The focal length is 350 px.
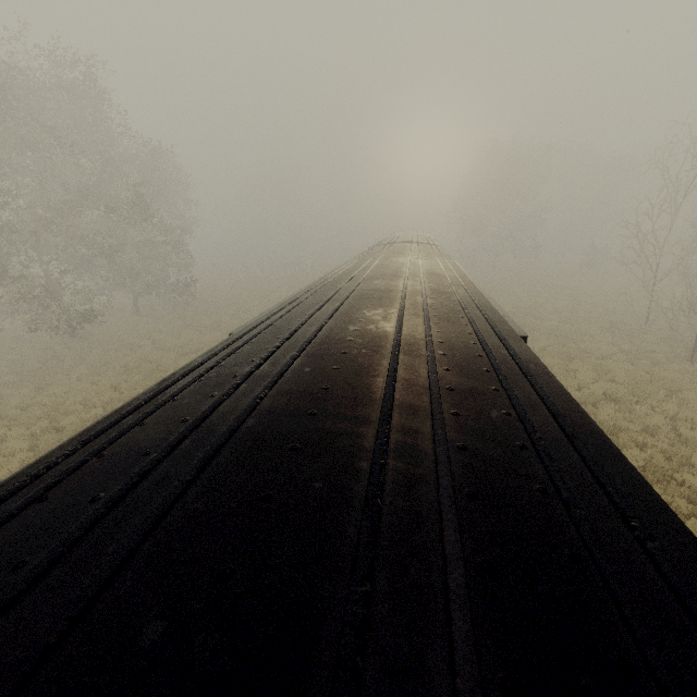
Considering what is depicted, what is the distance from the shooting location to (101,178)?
2319 centimetres

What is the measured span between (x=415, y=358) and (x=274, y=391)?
1188mm

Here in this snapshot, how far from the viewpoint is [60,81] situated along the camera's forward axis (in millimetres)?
18875

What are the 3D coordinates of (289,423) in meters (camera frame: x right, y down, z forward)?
(-0.34, 0.42, 1.98)

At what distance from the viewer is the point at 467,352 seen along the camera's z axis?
315 centimetres

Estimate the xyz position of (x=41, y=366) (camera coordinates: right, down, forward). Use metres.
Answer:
(-16.10, 0.94, 18.30)

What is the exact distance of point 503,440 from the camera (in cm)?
191

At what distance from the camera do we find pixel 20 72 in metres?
16.7

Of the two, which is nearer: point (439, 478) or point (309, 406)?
point (439, 478)

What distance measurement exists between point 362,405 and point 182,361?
57.5 feet

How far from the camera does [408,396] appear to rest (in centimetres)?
226

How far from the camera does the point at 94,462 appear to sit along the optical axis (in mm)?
1952

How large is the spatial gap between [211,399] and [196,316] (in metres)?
27.1

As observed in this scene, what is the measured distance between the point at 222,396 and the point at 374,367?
3.65 feet

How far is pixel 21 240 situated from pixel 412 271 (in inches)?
840

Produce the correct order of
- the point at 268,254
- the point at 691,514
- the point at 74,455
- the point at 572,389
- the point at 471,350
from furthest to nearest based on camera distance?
the point at 268,254, the point at 572,389, the point at 691,514, the point at 471,350, the point at 74,455

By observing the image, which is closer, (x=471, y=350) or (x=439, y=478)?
(x=439, y=478)

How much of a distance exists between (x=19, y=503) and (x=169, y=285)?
99.7 feet

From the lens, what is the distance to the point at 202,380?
9.60 feet

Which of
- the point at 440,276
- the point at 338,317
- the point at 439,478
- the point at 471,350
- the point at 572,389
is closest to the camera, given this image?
the point at 439,478

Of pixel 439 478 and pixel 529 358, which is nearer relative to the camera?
pixel 439 478

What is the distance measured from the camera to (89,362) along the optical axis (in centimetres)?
1856

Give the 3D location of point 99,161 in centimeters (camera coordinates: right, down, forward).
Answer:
(-1437, -1079, 2012)
